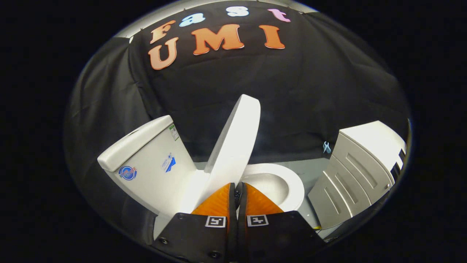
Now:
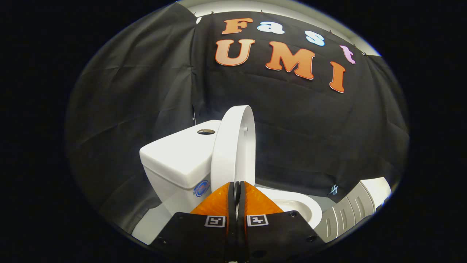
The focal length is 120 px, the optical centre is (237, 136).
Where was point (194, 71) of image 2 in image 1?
[140, 85]
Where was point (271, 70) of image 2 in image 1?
[200, 55]
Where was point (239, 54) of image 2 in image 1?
[169, 54]
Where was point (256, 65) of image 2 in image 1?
[186, 57]
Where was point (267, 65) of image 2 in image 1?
[194, 52]
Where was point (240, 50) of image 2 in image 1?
[168, 50]
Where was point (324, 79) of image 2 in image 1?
[257, 42]
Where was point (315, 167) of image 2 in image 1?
[291, 130]
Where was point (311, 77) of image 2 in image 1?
[242, 45]
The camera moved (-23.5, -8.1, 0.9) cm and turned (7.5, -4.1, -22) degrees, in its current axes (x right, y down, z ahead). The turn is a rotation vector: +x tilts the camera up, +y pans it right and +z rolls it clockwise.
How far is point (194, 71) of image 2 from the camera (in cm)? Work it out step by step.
In image 1: (140, 85)
Lens distortion: too large to triangulate
Depth by eye ≈ 93.5 cm
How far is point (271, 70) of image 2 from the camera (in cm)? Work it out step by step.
In image 1: (200, 55)
Lens distortion: too large to triangulate
Depth by eye ≈ 79.0 cm
